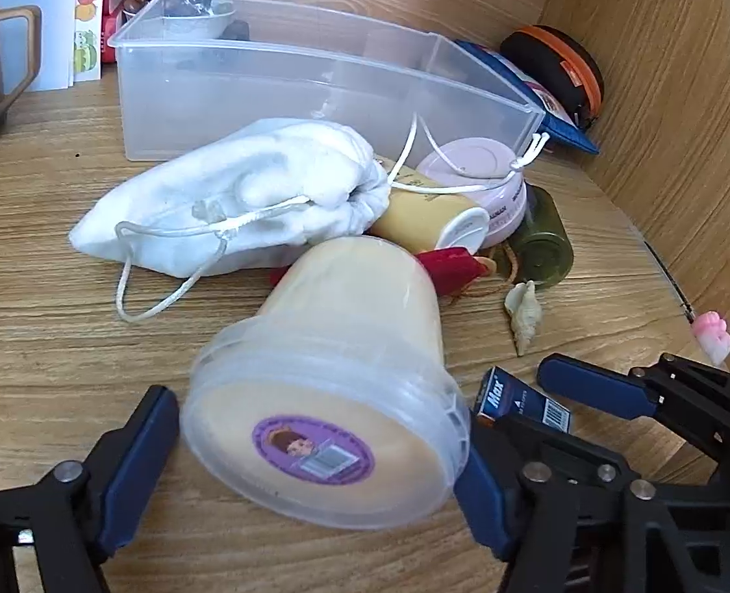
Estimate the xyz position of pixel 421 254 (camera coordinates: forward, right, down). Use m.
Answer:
(0.139, 0.020, -0.014)

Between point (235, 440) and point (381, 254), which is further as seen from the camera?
point (381, 254)

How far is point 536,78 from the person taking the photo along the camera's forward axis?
388mm

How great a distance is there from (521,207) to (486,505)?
0.511 feet

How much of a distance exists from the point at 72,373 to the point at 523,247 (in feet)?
0.69

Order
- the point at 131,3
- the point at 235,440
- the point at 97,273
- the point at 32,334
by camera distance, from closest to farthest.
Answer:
the point at 235,440 < the point at 32,334 < the point at 97,273 < the point at 131,3

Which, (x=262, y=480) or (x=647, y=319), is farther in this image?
(x=647, y=319)

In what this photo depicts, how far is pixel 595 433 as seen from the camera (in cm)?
16.7

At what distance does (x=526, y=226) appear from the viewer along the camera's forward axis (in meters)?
0.20

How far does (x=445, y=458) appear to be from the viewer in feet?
0.26

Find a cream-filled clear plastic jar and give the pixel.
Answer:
(337, 380)

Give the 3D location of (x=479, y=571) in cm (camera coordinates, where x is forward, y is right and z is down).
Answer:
(11.0, 4.3, 9.4)

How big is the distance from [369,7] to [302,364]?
1.516ft

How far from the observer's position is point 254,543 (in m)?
0.10

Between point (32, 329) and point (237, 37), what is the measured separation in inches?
10.94

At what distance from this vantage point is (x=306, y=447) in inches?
3.17

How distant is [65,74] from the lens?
21.3cm

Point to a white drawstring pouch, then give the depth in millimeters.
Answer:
[252, 192], 116 millimeters

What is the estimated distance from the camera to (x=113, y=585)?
72 mm

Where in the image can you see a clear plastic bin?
(304, 75)
